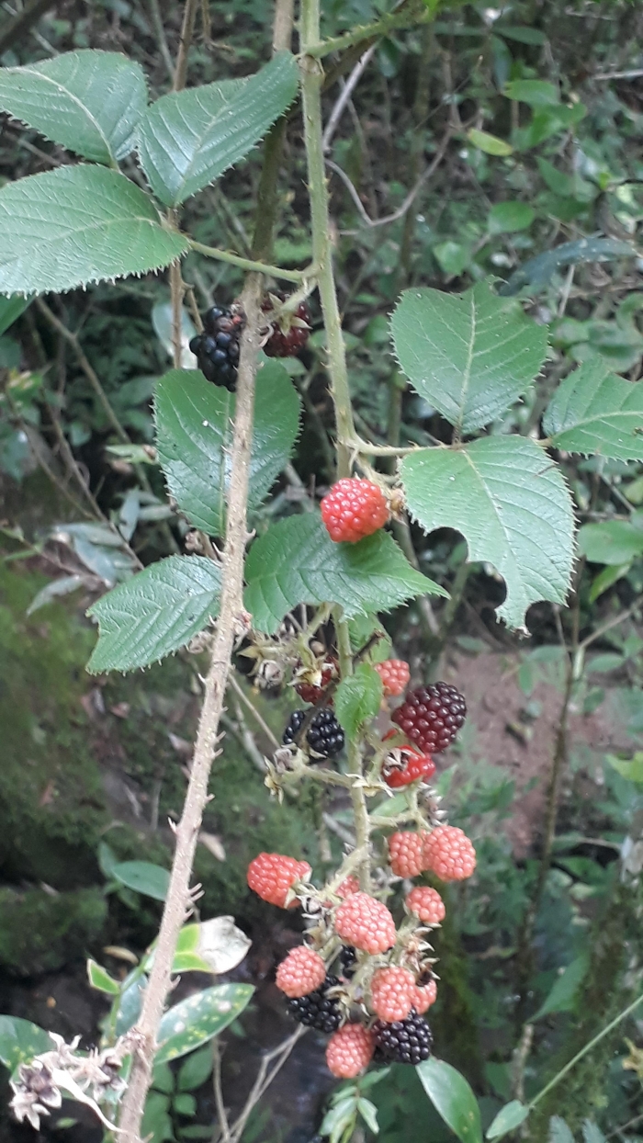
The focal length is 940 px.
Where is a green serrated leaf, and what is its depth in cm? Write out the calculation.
Pixel: (325, 571)
Endpoints: (245, 570), (445, 593)
Apparent span = √((445 - 245)² + (593 - 570)²) = 201 px
True span ≈ 5.2 cm
Distance = focal length × true span / apparent span = 940 × 5.2 / 201 = 24.3 cm
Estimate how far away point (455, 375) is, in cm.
25.5
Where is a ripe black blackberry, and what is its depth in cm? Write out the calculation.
Pixel: (219, 346)
Endpoints: (217, 384), (219, 305)
Apparent span = √((219 - 217)² + (384 - 305)²) = 79 px
True span ≈ 2.2 cm
Distance = focal length × true span / apparent span = 940 × 2.2 / 79 = 26.2 cm
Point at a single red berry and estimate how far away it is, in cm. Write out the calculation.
Pixel: (432, 716)
Endpoints: (409, 738), (458, 690)
Apparent span = √((458 - 409)² + (738 - 690)²) = 69 px
True span ≈ 2.0 cm
Distance = focal length × true span / apparent span = 940 × 2.0 / 69 = 27.2 cm
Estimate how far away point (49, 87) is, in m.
0.26
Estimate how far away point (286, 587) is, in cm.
24.6
